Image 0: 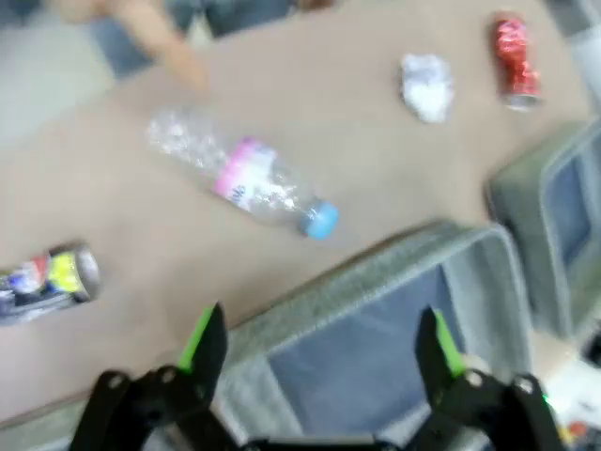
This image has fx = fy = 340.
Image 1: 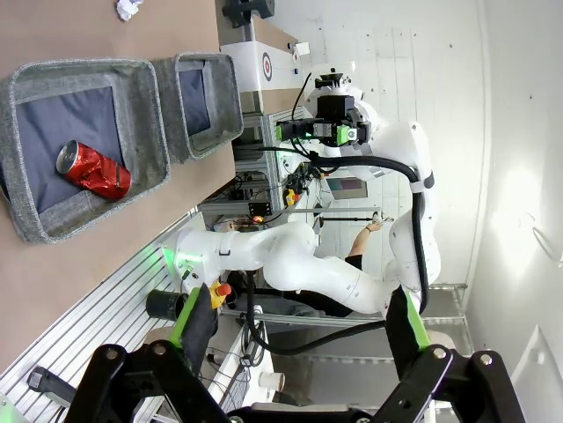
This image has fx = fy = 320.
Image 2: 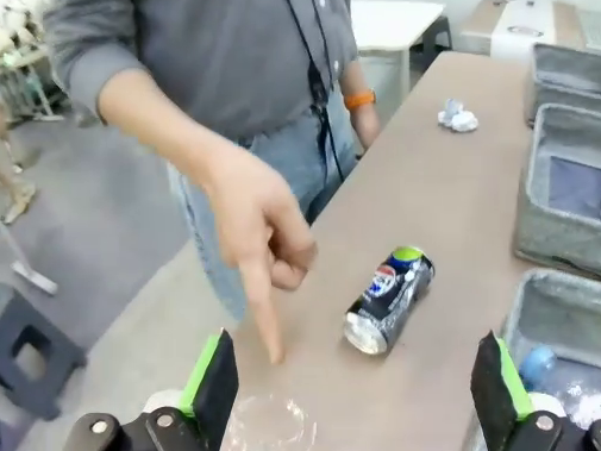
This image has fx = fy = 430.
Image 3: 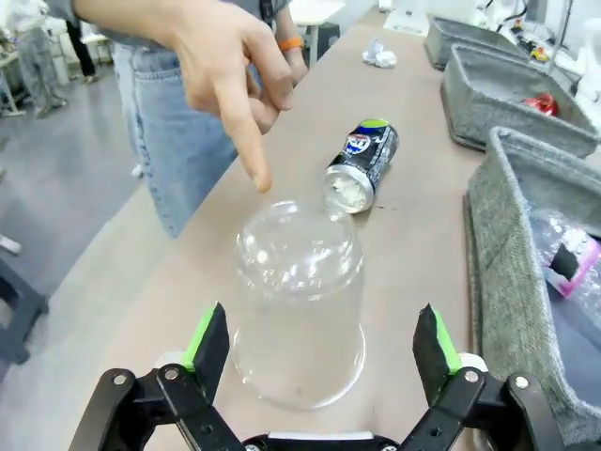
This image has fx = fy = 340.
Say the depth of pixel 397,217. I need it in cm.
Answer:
34.6 centimetres
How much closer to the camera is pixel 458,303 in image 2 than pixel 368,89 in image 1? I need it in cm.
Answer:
213.2 centimetres
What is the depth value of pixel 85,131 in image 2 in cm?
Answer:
336.1 centimetres
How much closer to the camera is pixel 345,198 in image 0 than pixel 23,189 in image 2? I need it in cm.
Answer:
237.5 centimetres
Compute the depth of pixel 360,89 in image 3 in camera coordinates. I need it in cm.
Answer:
59.5 centimetres
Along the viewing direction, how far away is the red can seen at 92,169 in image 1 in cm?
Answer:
43.7 centimetres
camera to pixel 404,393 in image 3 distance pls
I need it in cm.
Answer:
21.8 centimetres
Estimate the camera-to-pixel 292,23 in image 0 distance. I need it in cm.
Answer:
35.1 centimetres
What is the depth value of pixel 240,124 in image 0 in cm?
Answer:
32.8 centimetres
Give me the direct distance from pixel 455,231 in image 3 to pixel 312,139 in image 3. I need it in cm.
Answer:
22.7 centimetres
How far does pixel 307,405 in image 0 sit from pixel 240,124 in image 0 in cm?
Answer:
30.5 centimetres
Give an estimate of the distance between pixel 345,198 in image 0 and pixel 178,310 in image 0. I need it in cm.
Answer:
20.6 centimetres
